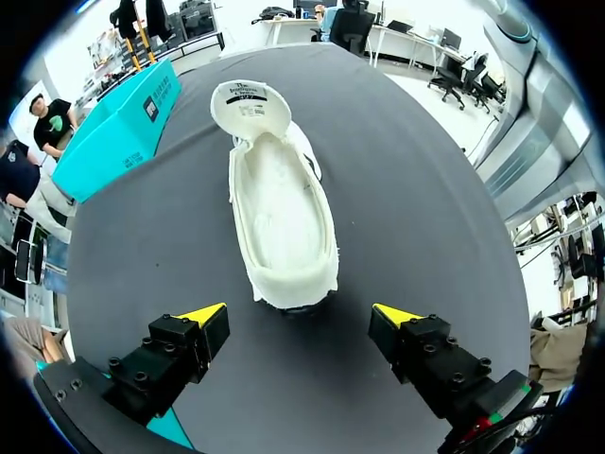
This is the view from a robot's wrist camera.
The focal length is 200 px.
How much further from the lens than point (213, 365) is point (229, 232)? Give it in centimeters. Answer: 6.5 cm
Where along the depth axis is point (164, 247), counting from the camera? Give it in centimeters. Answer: 23.5 cm
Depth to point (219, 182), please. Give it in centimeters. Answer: 27.6 cm
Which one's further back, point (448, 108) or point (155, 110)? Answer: Point (448, 108)
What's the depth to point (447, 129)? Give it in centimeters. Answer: 151.7 cm
